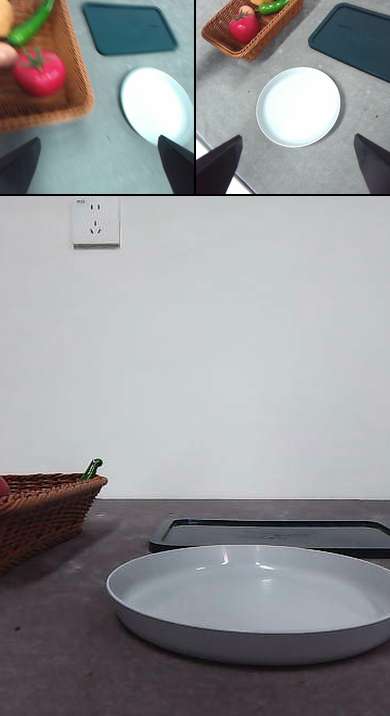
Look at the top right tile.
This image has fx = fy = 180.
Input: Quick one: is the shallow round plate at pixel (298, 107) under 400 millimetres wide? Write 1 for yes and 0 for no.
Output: 1
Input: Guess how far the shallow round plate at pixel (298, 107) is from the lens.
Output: 403 millimetres.
